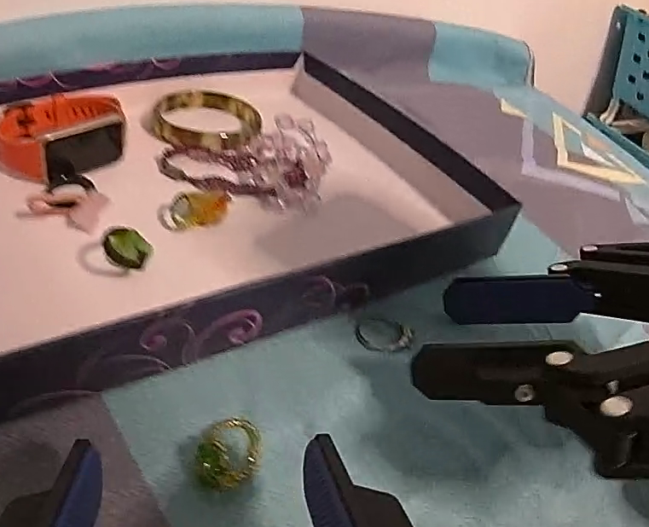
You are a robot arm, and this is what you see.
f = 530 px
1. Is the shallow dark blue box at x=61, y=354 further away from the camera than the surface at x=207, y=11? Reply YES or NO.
NO
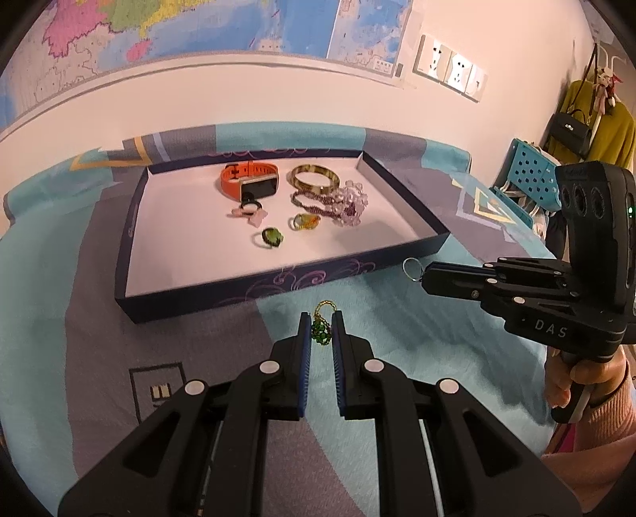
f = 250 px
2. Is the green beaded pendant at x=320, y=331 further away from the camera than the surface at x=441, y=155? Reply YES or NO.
NO
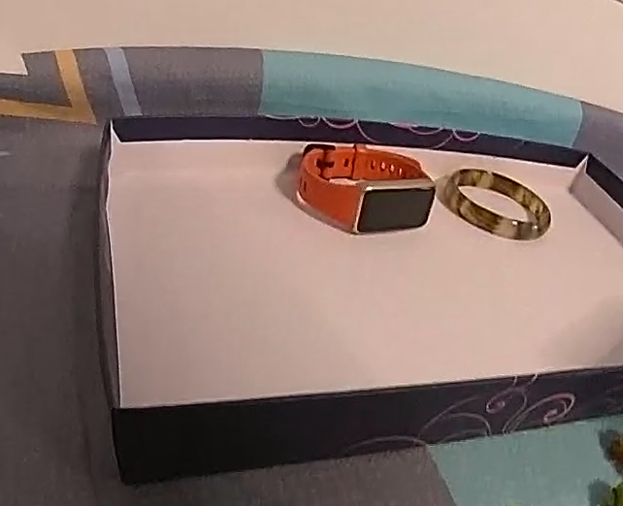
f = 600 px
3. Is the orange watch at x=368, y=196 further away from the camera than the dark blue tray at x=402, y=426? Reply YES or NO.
YES
